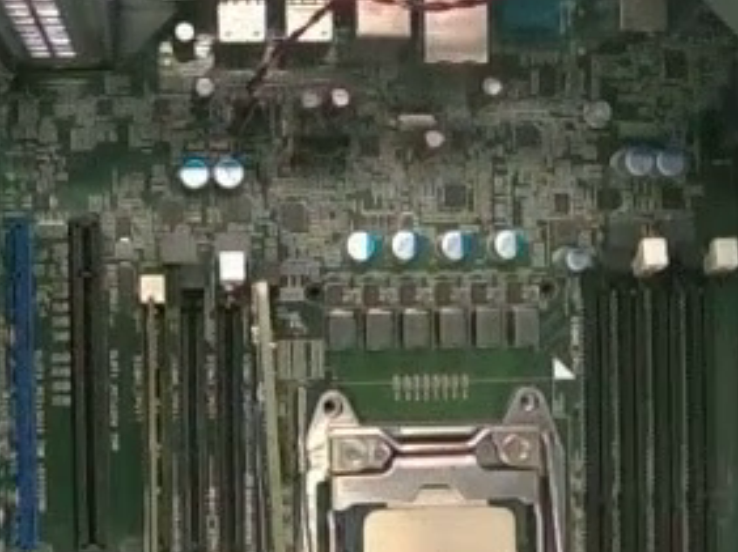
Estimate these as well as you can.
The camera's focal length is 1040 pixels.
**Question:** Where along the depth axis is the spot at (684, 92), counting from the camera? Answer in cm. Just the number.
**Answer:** 31.6

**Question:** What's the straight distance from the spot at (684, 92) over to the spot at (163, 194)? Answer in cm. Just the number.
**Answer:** 15.3

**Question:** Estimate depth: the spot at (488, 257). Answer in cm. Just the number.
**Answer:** 30.2

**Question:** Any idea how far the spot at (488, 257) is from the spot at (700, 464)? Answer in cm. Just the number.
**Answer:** 8.5

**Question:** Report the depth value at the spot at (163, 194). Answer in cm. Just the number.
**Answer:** 28.6

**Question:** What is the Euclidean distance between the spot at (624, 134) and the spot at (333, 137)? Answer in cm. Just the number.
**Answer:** 8.6

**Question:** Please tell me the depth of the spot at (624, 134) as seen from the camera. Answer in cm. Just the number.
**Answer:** 31.2

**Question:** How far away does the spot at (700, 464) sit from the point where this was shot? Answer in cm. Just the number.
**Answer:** 30.9

